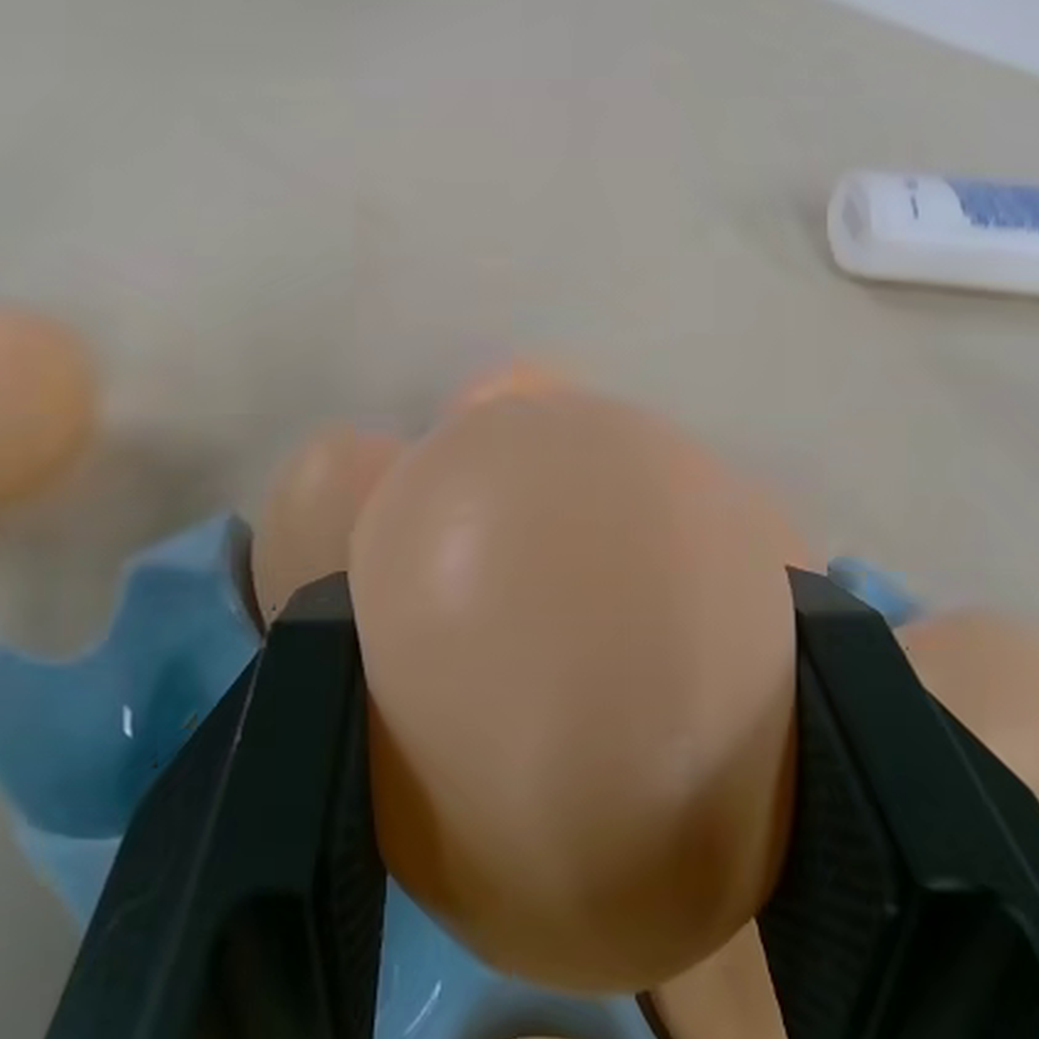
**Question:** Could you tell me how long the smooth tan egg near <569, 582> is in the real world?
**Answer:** about 1.8 inches

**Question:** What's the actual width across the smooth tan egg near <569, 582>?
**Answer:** about 1.2 inches

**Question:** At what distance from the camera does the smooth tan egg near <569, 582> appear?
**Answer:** about 2.7 inches

